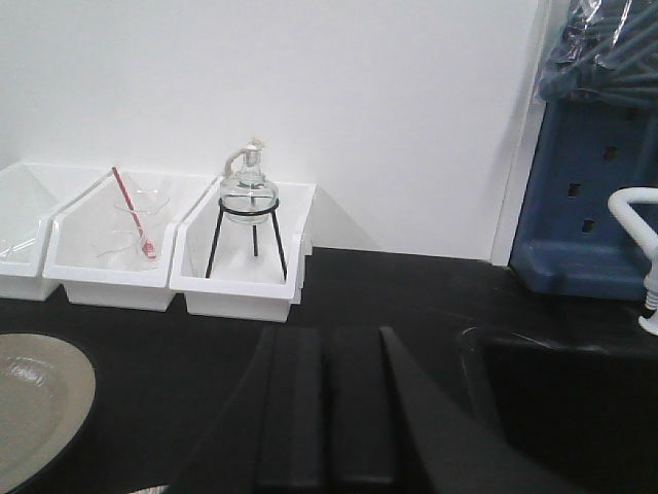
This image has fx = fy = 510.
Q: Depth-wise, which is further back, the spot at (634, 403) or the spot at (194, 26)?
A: The spot at (194, 26)
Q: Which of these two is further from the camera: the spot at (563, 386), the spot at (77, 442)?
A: The spot at (563, 386)
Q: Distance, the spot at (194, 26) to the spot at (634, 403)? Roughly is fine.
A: 29 in
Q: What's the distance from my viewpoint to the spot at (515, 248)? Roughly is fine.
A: 31 in
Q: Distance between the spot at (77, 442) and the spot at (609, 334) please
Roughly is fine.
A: 25 in
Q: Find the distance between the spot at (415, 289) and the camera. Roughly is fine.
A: 29 in
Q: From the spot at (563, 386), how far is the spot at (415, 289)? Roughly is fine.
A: 9 in
